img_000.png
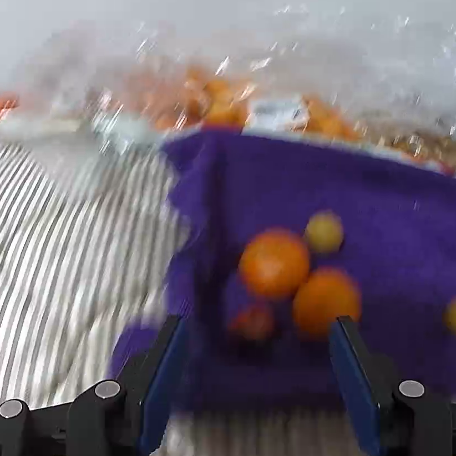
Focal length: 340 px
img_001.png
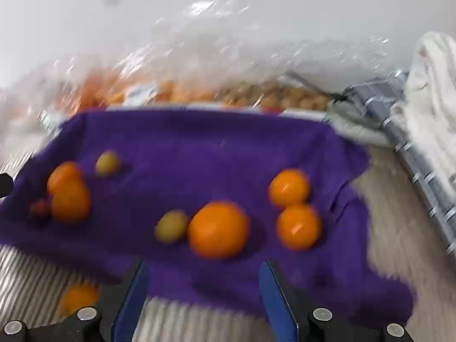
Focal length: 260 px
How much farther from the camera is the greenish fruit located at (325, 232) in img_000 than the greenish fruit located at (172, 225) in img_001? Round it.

3cm.

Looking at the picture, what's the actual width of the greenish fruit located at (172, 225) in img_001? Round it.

Approx. 3cm.

